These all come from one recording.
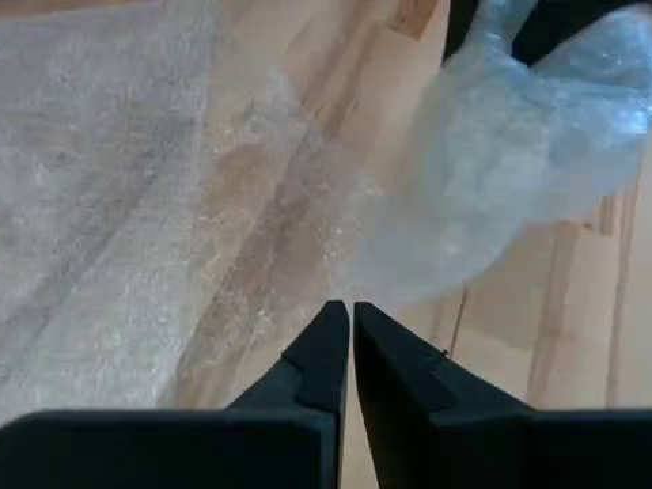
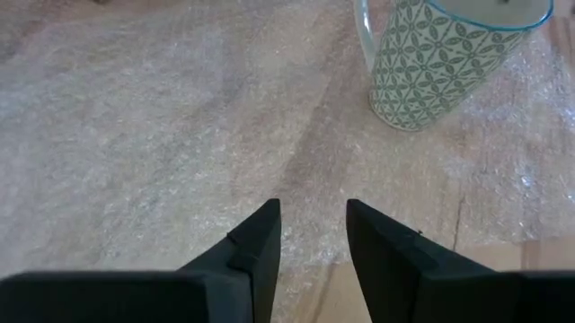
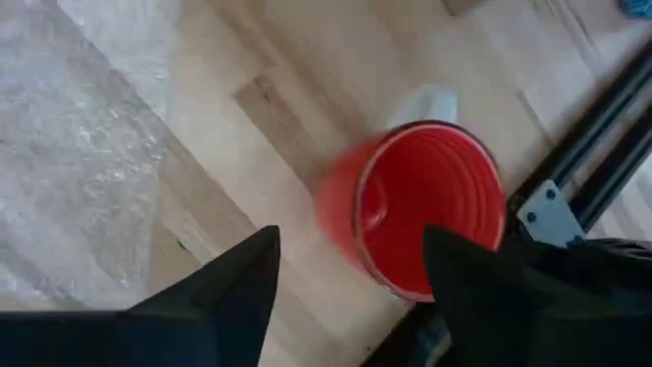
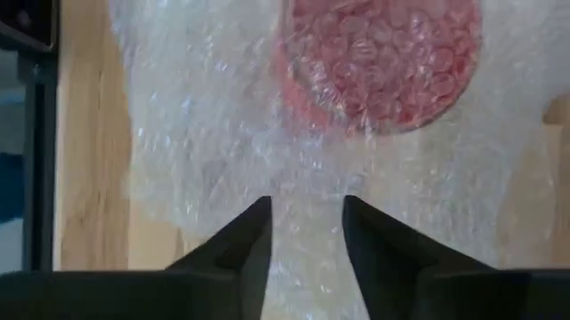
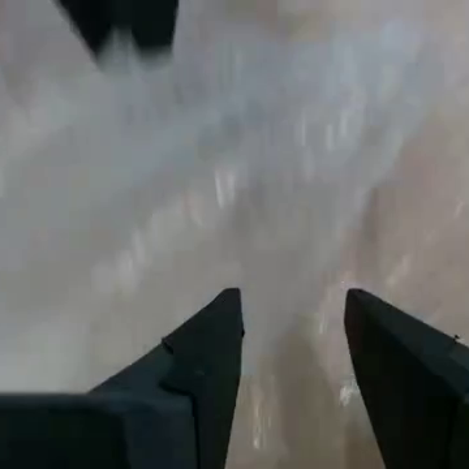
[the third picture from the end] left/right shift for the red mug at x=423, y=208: Right 5.4 cm
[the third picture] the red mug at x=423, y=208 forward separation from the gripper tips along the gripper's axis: 10.4 cm
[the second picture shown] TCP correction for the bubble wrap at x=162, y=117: Left 11.8 cm and up 1.0 cm
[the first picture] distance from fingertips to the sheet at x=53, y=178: 23.5 cm
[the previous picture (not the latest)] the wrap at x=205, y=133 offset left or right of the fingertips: Left 6.8 cm
